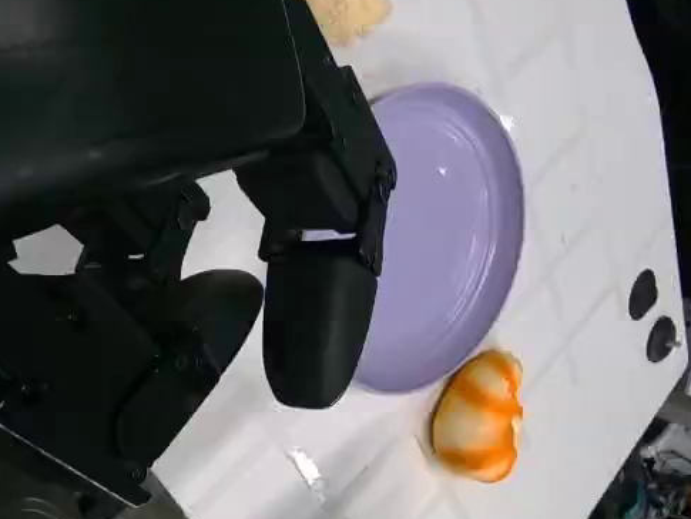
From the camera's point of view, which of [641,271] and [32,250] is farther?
[641,271]

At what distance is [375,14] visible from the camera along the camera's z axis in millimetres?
270

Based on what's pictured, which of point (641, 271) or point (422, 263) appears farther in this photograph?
point (641, 271)

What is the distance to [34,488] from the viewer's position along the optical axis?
1.456ft

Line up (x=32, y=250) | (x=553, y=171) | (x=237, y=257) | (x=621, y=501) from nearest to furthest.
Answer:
(x=32, y=250) < (x=237, y=257) < (x=553, y=171) < (x=621, y=501)

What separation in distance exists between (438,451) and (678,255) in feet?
2.07

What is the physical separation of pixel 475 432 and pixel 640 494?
94.4 centimetres

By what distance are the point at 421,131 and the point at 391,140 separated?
0.03 metres

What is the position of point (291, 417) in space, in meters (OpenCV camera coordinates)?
(-0.033, 0.096, 0.336)

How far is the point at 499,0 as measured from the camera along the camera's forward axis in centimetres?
38.6

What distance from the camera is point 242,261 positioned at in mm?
296

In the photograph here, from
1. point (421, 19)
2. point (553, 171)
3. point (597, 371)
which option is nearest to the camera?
point (421, 19)

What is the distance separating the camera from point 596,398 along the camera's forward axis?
1.864 ft

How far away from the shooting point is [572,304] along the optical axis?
0.51 metres

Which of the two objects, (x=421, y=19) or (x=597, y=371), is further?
(x=597, y=371)

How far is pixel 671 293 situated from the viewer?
2.070 ft

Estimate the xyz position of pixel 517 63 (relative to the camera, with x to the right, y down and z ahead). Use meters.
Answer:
(0.122, -0.139, 0.408)

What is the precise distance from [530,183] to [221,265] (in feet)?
0.86

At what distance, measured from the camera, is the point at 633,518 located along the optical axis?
111.9 centimetres

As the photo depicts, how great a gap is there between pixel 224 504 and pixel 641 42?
74.3 cm

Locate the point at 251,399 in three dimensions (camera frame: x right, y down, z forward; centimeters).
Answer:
(-5.4, 8.1, 31.6)

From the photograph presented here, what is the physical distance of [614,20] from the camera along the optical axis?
0.48m

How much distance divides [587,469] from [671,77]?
502mm
